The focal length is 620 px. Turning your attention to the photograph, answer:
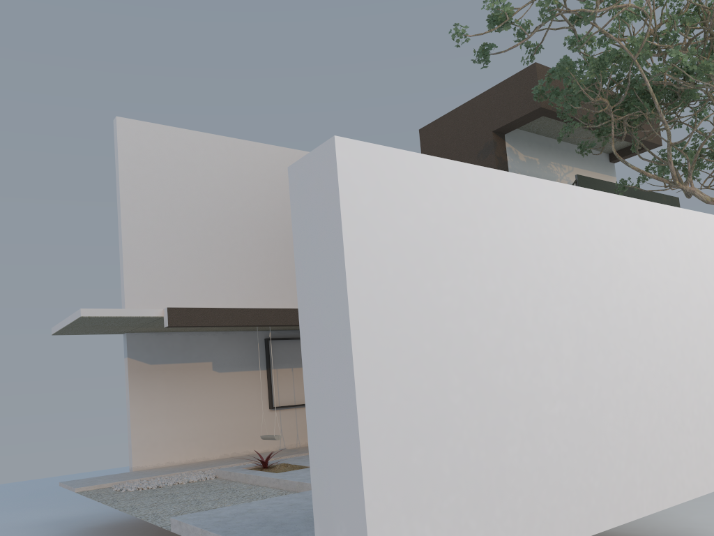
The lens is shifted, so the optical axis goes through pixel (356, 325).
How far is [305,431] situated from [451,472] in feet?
27.7

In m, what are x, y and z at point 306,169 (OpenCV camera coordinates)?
(-0.28, -0.86, 3.37)

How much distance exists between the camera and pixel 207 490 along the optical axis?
23.9 feet

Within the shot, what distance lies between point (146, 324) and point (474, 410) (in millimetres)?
6678

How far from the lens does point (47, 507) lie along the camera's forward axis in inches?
446

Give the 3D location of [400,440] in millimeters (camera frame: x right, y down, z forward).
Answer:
(223, 581, 3148)

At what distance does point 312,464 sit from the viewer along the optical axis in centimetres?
335

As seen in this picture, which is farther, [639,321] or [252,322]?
[252,322]

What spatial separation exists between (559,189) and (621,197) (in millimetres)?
782

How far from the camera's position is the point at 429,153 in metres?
11.6

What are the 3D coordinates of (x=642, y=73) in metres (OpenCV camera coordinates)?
(3.03, -2.68, 6.54)

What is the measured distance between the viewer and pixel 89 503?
1132 cm

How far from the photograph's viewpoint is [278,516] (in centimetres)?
487

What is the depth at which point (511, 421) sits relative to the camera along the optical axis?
12.0 feet

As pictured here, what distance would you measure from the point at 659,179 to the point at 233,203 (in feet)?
23.1

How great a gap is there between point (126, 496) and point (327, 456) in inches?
200

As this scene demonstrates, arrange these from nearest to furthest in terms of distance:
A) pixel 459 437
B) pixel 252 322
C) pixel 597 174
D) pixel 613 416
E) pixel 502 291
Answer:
pixel 459 437 → pixel 502 291 → pixel 613 416 → pixel 252 322 → pixel 597 174

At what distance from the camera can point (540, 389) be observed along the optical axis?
3.85m

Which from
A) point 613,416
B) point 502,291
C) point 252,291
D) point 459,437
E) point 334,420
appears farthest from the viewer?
point 252,291

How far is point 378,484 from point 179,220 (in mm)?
8627

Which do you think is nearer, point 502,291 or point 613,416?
point 502,291

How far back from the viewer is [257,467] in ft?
27.8

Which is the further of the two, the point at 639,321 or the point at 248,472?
the point at 248,472
